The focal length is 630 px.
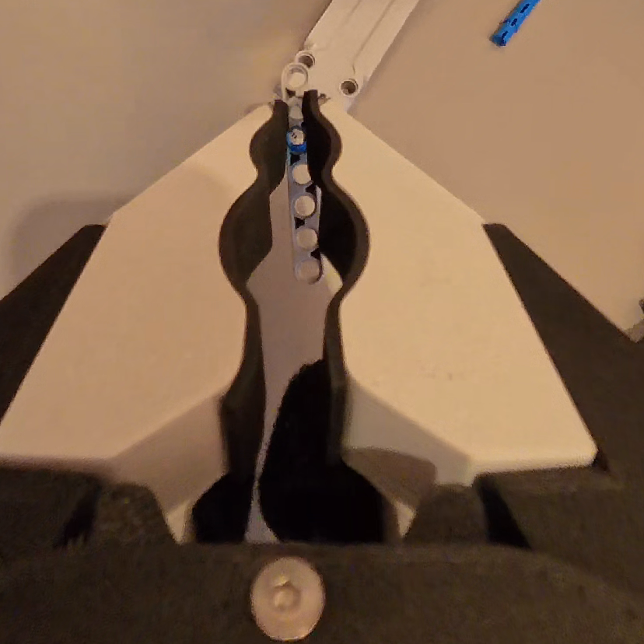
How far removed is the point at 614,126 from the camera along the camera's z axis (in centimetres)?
20.5

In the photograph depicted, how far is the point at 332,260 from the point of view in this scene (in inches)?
4.38

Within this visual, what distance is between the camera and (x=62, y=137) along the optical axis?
18.3cm

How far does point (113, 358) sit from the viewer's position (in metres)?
0.08

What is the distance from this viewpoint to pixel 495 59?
201 millimetres

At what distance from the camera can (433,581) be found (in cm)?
5.8

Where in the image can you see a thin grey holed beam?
(303, 194)

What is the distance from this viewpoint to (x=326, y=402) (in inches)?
7.60

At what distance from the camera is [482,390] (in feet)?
0.25
